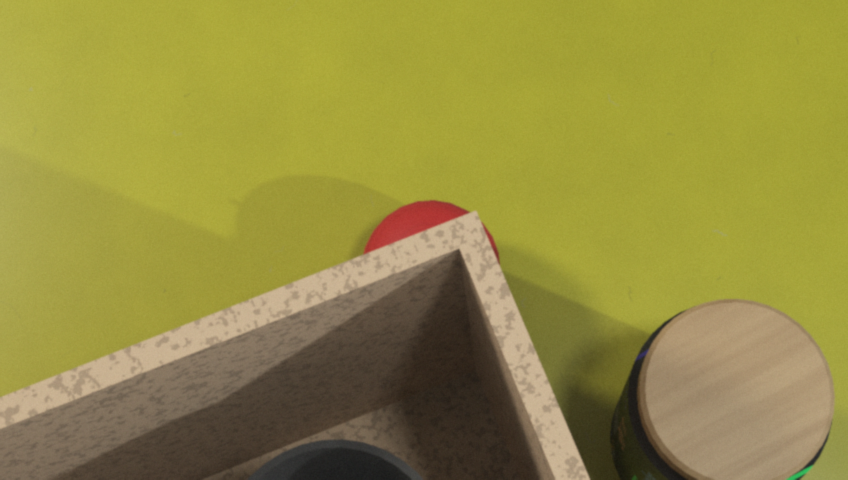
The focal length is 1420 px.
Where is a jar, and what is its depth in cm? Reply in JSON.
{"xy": [724, 398], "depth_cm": 54.4}
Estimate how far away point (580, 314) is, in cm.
69.6
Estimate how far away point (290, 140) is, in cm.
73.1
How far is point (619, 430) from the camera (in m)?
0.614
